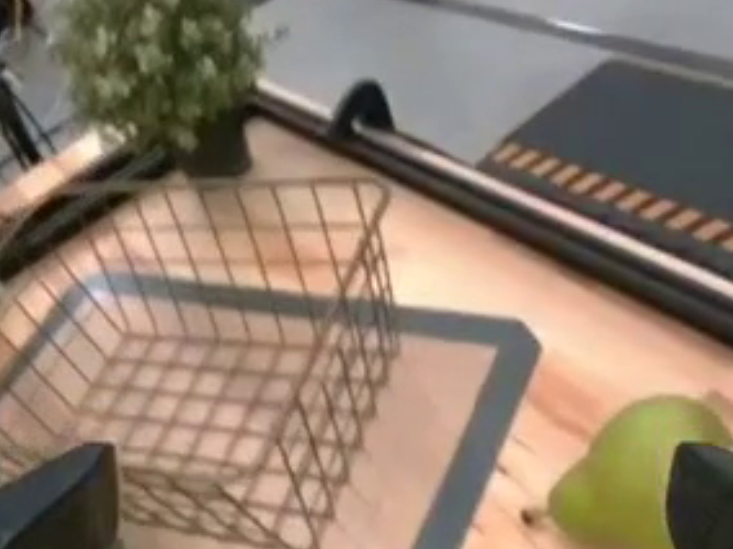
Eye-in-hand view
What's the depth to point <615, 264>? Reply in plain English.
The distance between the lens and point <615, 264> is 55.3 cm.
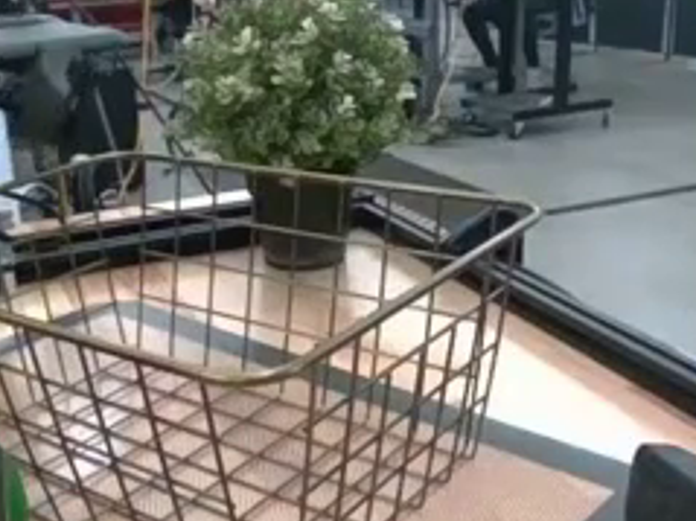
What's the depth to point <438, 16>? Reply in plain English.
The distance between the lens and point <438, 16> is 471.5 cm.
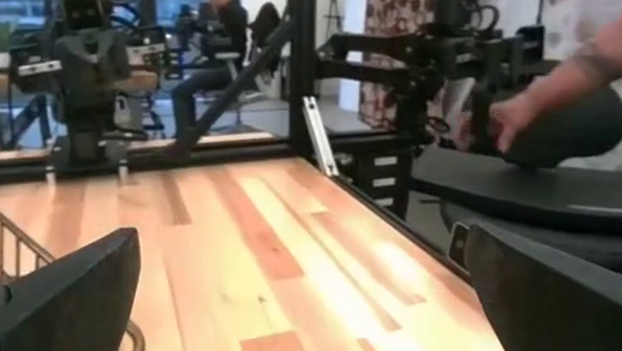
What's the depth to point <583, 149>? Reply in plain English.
The distance between the lens and point <583, 149> is 141.5 cm.
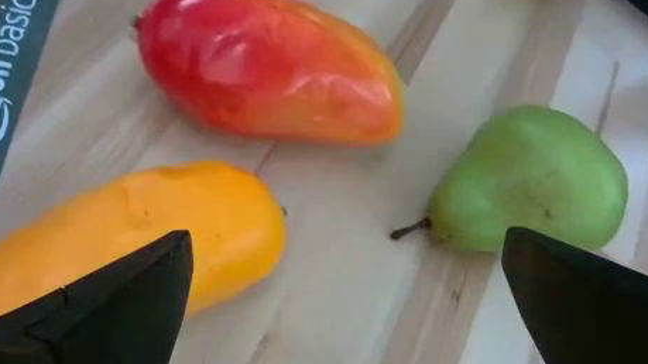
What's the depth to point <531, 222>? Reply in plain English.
The distance between the lens and point <531, 222> is 20.8 cm.
